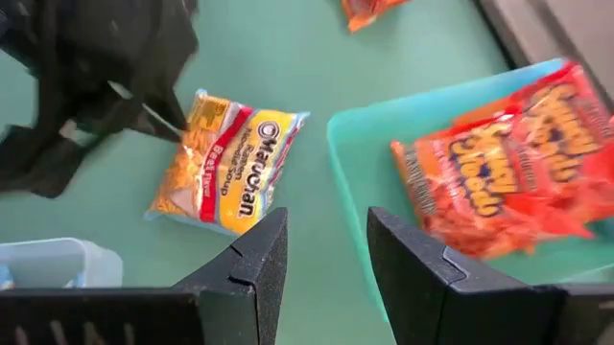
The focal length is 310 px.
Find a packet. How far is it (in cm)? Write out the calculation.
Position in the image: (223, 173)
Endpoints: (202, 224), (250, 107)
Size in the image = sqrt((250 - 202)^2 + (224 - 107)^2) = 126 px
Physical size: about 12.2 cm
Distance = focal length * physical size / size in the image = 310 * 12.2 / 126 = 30.0 cm
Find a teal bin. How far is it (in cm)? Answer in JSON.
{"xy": [570, 259], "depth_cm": 31.3}
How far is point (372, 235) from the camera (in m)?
0.10
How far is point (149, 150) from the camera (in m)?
0.33
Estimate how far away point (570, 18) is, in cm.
38.8
